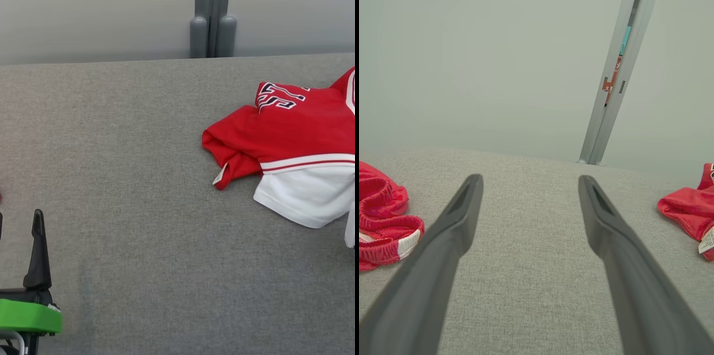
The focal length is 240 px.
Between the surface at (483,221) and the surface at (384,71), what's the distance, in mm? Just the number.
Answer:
607
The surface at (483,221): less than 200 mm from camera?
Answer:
No.
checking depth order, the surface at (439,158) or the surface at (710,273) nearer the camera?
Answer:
surface at (710,273)
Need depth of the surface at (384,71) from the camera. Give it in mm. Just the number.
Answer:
626
